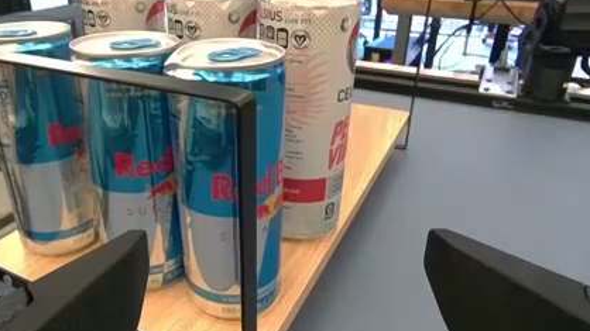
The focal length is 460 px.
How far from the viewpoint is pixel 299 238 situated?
0.979 ft

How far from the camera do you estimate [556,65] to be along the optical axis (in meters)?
0.679

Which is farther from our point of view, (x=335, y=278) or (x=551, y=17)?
(x=551, y=17)

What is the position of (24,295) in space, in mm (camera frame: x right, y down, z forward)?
(-43, 20, 67)

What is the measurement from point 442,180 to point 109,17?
1.200 ft

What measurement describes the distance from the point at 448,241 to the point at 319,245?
0.202m

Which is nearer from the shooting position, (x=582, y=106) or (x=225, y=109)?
(x=225, y=109)

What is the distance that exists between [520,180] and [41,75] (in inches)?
18.46

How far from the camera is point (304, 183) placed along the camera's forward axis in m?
0.280

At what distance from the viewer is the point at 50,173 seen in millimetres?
246

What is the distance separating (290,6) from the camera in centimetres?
24.1

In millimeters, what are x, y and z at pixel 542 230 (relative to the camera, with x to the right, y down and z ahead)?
(215, 57, 423)

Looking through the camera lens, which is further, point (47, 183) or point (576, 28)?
point (576, 28)

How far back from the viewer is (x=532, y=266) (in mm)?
88

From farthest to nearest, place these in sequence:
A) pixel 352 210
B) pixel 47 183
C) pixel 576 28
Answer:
pixel 576 28 → pixel 352 210 → pixel 47 183

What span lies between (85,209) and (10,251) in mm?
58

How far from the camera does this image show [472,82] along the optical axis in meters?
0.778

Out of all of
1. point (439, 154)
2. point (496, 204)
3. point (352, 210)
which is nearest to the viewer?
point (352, 210)

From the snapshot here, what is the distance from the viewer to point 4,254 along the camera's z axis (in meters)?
0.267

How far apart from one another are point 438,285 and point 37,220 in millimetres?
238

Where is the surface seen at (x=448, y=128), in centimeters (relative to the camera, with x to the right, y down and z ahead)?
(20.2, -4.9, 63.7)

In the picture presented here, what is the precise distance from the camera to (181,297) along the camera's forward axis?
247 mm

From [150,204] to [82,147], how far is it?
6.5cm
